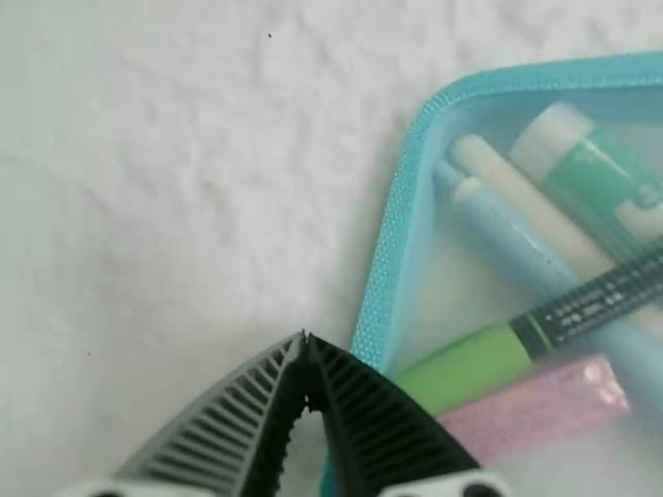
In camera coordinates, the spot at (154, 376) has a depth of one hundred sixty-five millimetres.
The spot at (374, 207) appears at a camera distance of one hundred sixty-one millimetres.
A string stretched from the spot at (374, 207) to the spot at (658, 36) would measure one hundred seven millimetres.
The camera depth at the spot at (658, 36) is one hundred fifty-one millimetres.
